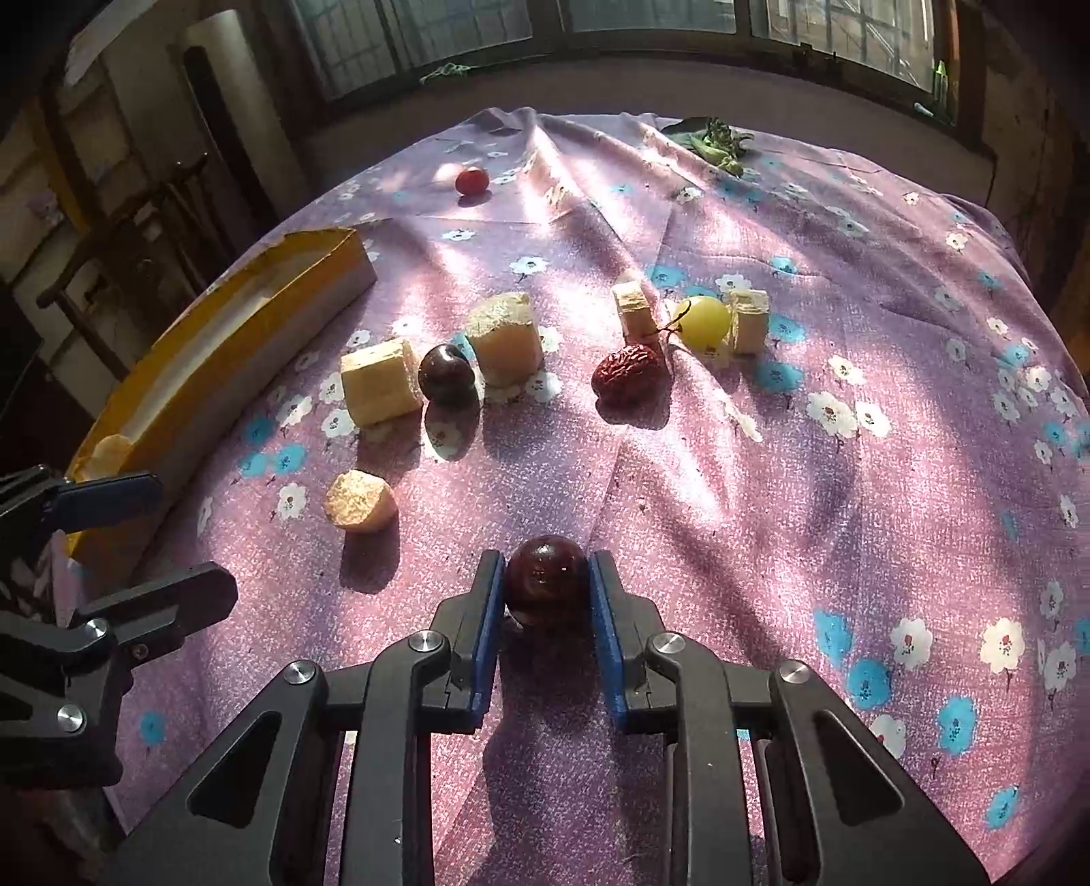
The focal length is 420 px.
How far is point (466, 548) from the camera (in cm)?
14.4
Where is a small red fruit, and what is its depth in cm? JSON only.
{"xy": [471, 182], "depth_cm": 32.7}
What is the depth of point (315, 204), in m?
0.46
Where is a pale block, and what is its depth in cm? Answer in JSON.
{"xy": [380, 373], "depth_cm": 16.8}
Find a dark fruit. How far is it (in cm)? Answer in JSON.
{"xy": [546, 579], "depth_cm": 10.9}
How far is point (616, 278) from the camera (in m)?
0.21
